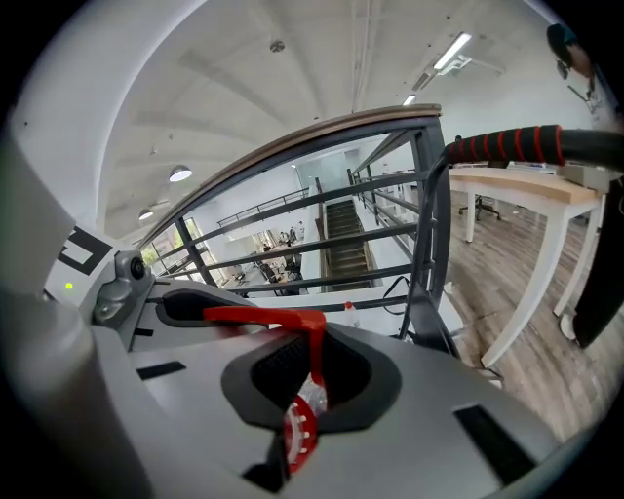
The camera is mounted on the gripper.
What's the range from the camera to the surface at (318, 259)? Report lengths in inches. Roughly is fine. 163 inches
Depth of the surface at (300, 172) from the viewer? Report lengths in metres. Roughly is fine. 6.76 metres
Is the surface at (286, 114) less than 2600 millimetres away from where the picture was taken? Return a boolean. false
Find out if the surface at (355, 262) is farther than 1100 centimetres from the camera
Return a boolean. false
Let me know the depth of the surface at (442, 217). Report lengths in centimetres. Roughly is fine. 43 centimetres
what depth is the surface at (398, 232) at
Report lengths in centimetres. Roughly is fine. 49 centimetres
